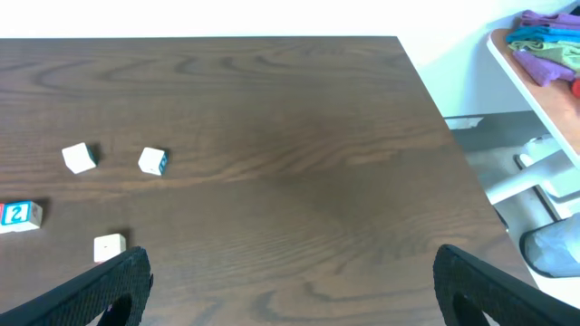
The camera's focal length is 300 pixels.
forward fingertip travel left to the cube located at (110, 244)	231 mm.
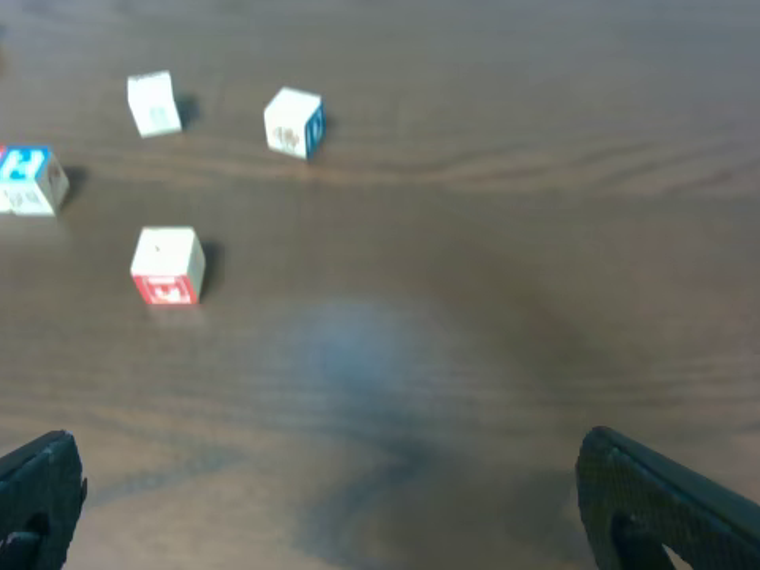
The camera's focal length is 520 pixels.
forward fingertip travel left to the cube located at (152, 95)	308 mm.
